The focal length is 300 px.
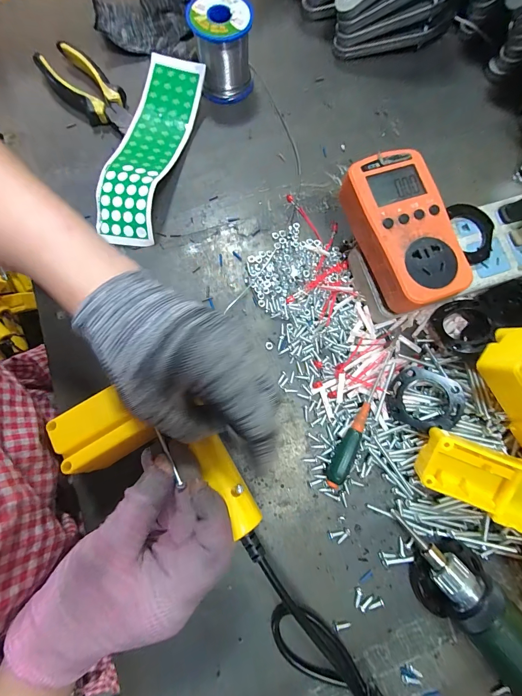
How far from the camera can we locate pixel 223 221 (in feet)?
1.053

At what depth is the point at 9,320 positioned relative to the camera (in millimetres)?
753

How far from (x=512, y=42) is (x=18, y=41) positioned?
1.907 ft

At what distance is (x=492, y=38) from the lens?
0.395 m

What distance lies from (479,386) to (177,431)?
25.5cm

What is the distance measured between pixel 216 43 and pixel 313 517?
0.462 m

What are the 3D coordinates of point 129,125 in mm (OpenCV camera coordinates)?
(-142, -240, 327)

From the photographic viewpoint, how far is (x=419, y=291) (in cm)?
23.1

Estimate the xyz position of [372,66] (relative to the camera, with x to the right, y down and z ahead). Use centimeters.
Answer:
(13.9, -35.1, 37.8)

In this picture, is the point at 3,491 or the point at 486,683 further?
the point at 486,683

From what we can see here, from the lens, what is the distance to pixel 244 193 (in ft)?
1.086

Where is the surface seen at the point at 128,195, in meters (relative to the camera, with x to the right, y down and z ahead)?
(-0.129, -0.149, 0.297)

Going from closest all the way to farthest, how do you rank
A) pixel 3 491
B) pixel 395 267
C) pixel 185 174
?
pixel 3 491 < pixel 395 267 < pixel 185 174

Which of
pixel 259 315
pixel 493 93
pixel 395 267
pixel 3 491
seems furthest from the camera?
pixel 493 93

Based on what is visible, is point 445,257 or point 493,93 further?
point 493,93

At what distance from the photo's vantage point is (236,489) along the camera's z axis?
215 millimetres

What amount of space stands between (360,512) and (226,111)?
1.477 ft

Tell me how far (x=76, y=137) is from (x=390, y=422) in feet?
1.486

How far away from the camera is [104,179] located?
0.301 metres

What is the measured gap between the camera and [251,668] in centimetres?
23.6

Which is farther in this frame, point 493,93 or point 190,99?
point 493,93

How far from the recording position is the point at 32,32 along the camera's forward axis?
37.3 centimetres

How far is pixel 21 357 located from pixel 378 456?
0.397m
